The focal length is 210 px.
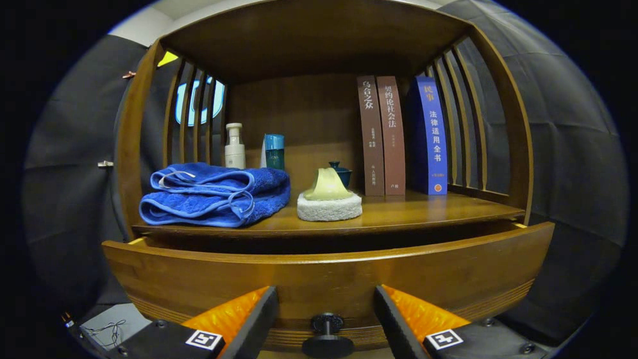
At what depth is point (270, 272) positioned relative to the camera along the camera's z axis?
125 mm

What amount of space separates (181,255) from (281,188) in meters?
0.210

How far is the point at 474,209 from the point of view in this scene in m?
0.212

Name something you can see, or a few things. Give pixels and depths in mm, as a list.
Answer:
- countertop (426,211): 223 mm

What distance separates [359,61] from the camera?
1.450ft

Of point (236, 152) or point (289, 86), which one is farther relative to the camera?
point (289, 86)

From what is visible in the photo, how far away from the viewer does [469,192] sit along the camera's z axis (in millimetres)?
310

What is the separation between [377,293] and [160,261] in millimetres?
179

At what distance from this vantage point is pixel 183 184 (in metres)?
0.224

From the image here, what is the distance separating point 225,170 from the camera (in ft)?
1.036

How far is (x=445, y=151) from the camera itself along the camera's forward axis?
0.332 metres

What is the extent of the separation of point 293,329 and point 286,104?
1.777 ft

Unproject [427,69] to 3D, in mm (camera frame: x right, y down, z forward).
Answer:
(261, -331, 405)

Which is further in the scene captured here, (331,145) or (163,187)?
(331,145)

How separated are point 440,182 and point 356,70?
401mm

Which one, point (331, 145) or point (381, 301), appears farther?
point (331, 145)

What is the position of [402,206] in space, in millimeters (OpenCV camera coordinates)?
(112, 39, 265)

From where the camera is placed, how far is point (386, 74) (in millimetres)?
508
